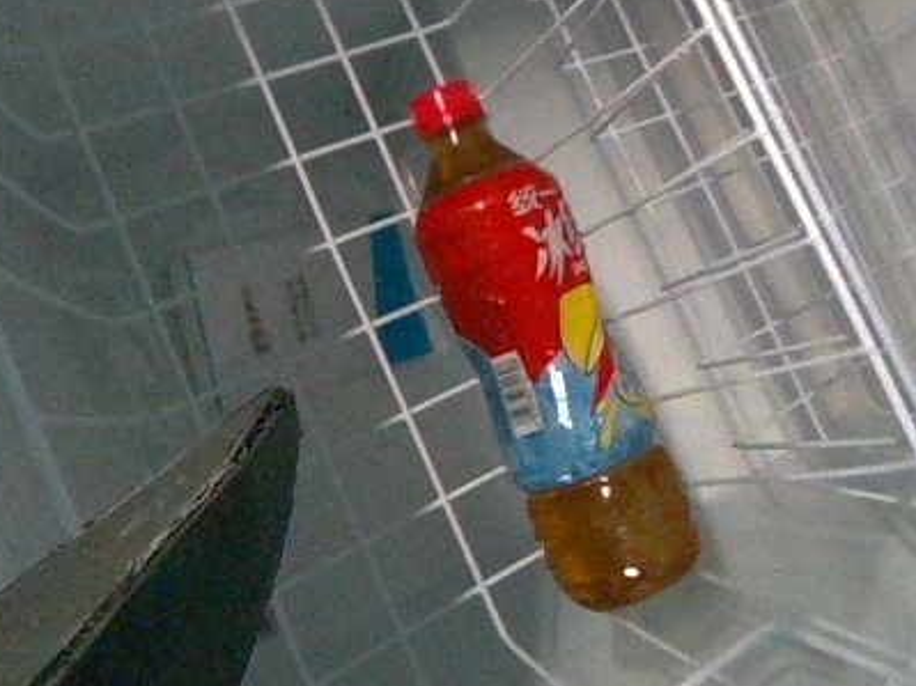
The gripper's remaining advance to be level with the drink at (x=536, y=347) is twenty-two centimetres.
Relative to the gripper, the drink at (x=536, y=347) is on the left.
